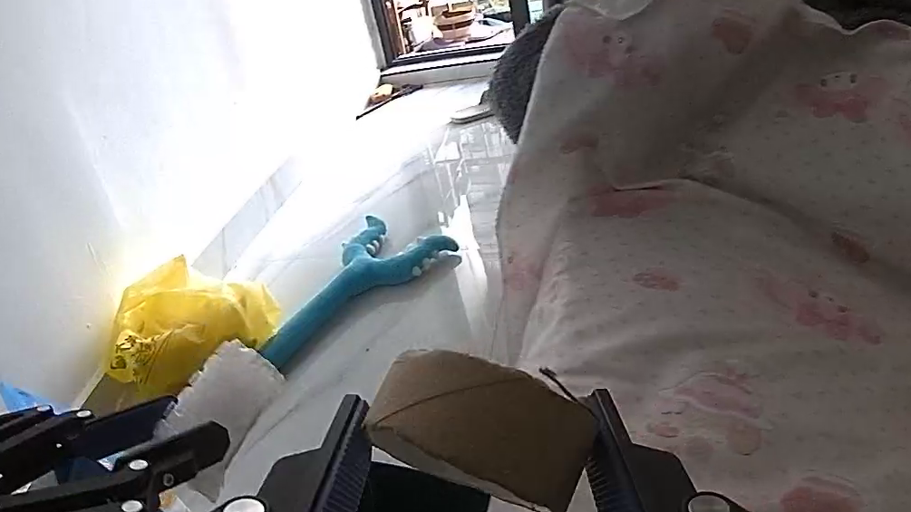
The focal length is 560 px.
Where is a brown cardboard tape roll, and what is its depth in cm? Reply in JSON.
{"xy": [464, 419], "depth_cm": 8.8}
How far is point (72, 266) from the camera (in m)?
0.83
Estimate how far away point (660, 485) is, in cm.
8.3
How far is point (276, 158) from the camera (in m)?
1.51
